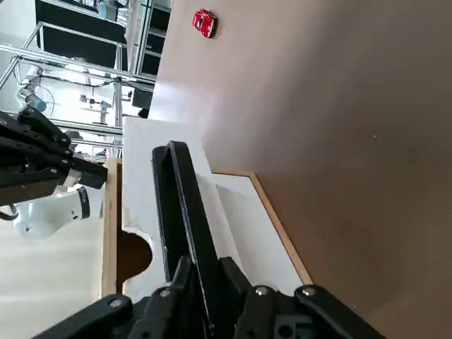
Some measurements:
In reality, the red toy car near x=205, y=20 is 4.5 cm wide.
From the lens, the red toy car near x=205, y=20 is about 61.9 cm away.
